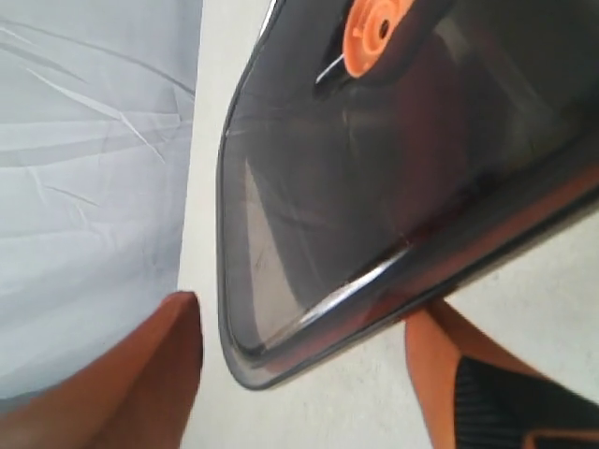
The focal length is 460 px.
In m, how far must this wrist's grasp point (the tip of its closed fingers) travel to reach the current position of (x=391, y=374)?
0.143

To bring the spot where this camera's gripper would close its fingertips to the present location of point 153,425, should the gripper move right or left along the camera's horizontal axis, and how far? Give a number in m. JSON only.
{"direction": "left", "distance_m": 0.028}

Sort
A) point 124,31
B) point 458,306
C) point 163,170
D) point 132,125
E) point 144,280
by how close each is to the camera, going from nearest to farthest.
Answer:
1. point 458,306
2. point 124,31
3. point 132,125
4. point 163,170
5. point 144,280

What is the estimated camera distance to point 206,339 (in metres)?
0.515

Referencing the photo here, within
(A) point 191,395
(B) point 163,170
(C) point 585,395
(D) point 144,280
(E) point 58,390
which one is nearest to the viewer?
(E) point 58,390

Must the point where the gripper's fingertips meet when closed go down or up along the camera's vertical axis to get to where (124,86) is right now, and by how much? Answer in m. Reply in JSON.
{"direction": "up", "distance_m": 0.164}

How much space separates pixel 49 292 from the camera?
596 mm

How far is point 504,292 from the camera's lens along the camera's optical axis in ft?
0.588

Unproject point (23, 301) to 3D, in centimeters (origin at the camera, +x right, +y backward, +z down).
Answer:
(-34.5, -58.6, 12.3)

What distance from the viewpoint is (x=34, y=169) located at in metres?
0.524

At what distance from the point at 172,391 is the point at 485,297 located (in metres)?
0.136

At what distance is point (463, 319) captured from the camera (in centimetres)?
9.9

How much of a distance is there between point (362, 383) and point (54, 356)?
1.775 ft

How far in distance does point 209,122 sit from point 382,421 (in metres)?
0.329

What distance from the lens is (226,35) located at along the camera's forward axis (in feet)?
1.368

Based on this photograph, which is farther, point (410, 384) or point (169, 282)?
point (169, 282)

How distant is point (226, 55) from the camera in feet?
1.371

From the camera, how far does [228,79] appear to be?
1.366 feet

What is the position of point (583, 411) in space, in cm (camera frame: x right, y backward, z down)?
(4.1, -6.7, 3.0)

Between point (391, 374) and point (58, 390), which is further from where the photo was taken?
point (391, 374)

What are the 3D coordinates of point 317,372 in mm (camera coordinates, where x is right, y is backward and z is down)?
(13, -308, 113)

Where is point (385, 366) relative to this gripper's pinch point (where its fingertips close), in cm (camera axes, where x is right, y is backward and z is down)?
(4.5, -12.6, 5.4)

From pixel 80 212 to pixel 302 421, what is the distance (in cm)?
38.7

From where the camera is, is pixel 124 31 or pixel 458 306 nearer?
pixel 458 306

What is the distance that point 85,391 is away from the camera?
0.241ft

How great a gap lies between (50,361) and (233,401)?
339mm

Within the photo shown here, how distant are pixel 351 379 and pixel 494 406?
21.6 cm
